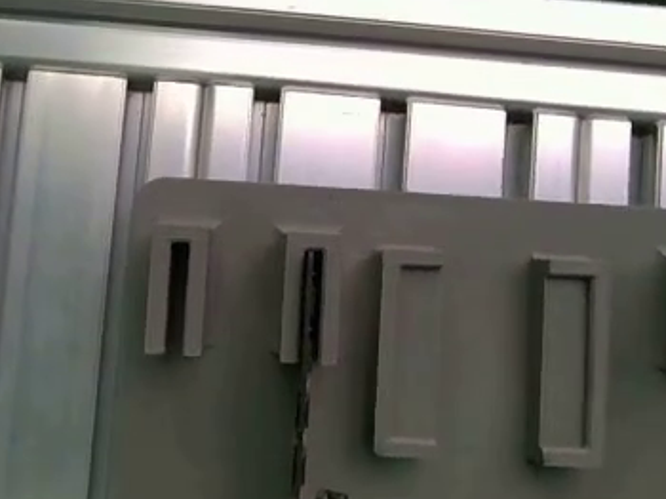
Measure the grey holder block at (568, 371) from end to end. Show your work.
Real size: about 5.9 cm
Opposite edges: (567, 467), (570, 258)
Size in pixels = sqrt((570 - 567)^2 + (467 - 258)^2) = 209 px
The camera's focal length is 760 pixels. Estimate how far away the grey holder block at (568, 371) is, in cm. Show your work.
Depth = focal length * real size / size in pixels = 760 * 5.9 / 209 = 21.5 cm
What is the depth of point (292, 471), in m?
0.22
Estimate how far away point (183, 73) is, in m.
0.23
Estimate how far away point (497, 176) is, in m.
0.23
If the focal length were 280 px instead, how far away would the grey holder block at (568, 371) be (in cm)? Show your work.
Depth = focal length * real size / size in pixels = 280 * 5.9 / 209 = 7.9 cm
